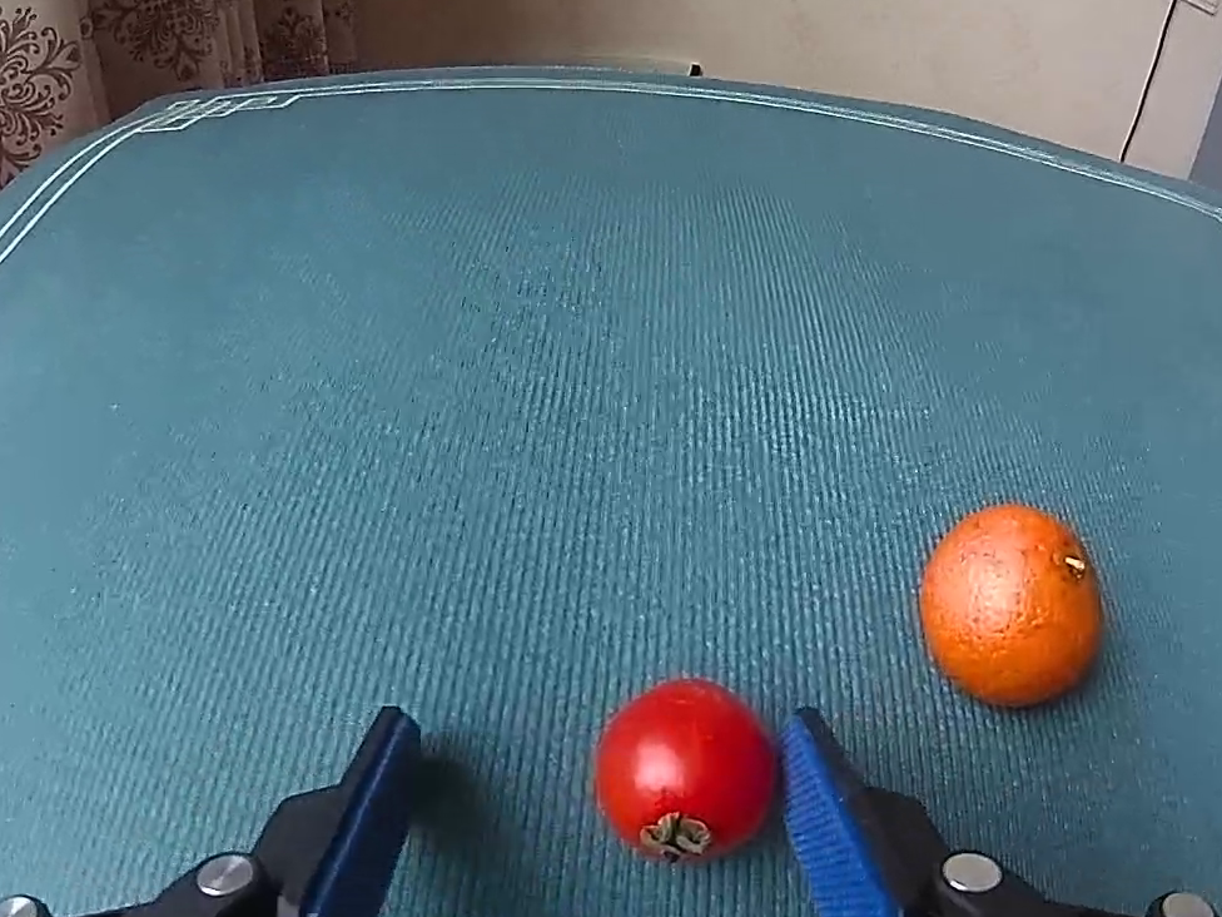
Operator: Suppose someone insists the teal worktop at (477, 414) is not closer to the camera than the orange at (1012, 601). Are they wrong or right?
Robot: Right.
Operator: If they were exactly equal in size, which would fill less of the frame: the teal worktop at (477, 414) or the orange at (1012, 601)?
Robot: The teal worktop.
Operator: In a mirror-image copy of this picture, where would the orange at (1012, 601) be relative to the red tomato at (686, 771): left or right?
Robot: Left.
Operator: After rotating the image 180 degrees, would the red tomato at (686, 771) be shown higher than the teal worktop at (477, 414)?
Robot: Yes.
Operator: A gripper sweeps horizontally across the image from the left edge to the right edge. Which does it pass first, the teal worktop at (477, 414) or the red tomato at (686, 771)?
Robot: The teal worktop.
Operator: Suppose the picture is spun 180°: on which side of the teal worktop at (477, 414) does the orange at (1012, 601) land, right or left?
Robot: Left.
